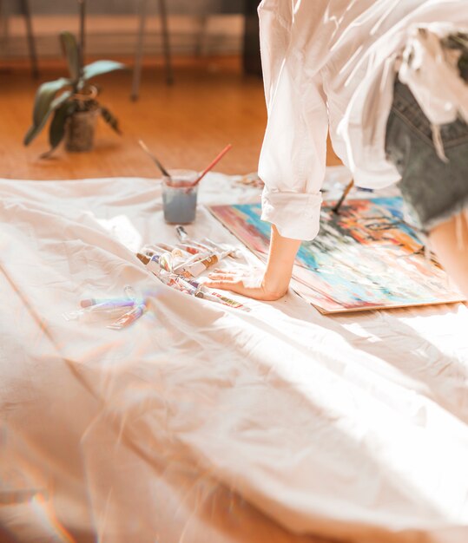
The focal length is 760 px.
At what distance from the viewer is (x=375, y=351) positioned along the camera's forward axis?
131cm

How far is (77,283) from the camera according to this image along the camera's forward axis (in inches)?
57.0

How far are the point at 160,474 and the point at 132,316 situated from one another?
379mm

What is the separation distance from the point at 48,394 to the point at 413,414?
54 cm

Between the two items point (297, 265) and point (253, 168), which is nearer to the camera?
point (297, 265)

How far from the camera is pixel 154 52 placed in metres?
4.17

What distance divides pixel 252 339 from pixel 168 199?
0.65 meters

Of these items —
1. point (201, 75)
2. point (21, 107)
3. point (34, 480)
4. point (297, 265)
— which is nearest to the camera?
point (34, 480)

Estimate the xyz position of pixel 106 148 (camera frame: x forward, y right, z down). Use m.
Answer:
(2.65, -0.45, -0.43)

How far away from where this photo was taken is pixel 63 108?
2.55m

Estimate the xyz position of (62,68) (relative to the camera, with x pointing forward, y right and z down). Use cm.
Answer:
(396, -89, -106)

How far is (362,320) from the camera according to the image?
1.42 m

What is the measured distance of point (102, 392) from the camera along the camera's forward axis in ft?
3.68

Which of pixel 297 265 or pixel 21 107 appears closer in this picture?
pixel 297 265

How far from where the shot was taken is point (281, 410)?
3.64 ft

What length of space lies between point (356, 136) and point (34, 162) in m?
1.66

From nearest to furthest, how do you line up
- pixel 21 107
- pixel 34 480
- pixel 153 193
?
pixel 34 480 < pixel 153 193 < pixel 21 107

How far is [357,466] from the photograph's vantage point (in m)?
1.00

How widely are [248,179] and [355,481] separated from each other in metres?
1.35

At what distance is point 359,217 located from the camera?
192 cm

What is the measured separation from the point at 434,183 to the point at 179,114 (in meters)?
2.35

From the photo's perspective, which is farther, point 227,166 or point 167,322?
point 227,166

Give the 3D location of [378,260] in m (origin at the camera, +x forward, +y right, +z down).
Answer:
(1.68, 0.32, -0.02)
